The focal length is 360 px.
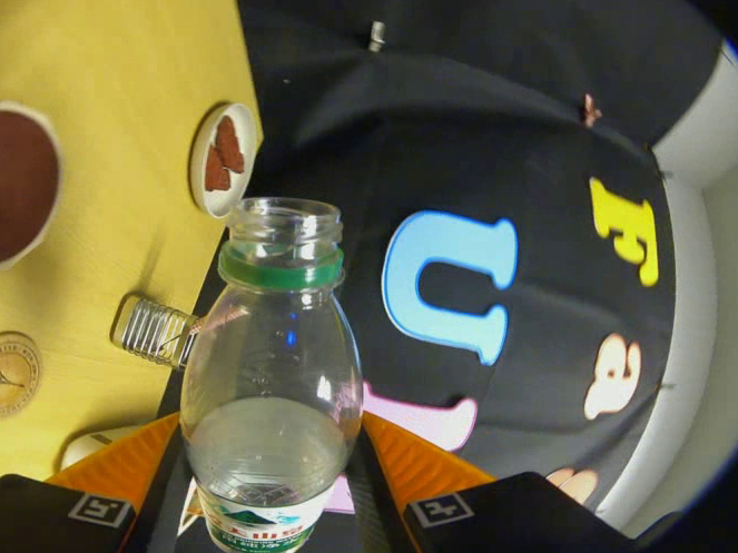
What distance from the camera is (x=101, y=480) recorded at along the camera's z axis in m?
0.065

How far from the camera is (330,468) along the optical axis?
0.324 ft

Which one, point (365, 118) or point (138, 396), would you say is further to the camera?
point (365, 118)

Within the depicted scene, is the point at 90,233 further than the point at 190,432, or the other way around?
the point at 90,233

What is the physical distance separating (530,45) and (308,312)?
44.88 inches

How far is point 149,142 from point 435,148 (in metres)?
0.689

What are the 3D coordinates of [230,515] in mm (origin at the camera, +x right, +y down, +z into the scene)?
(-42, 101, 98)

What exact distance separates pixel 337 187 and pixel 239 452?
758mm

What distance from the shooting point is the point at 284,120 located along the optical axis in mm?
848

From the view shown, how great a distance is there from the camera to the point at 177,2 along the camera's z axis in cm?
30.3

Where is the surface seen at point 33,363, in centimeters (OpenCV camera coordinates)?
(-28.6, 9.6, 21.2)

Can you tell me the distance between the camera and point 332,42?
31.94 inches

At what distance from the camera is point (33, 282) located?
0.213 metres

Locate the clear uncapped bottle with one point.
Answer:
[271,384]

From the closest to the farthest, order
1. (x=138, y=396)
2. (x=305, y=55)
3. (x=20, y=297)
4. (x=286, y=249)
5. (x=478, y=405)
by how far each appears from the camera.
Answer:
(x=286, y=249) → (x=20, y=297) → (x=138, y=396) → (x=478, y=405) → (x=305, y=55)

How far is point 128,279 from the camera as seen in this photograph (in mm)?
373

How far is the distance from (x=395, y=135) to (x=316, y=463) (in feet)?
2.960

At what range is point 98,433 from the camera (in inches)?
12.02
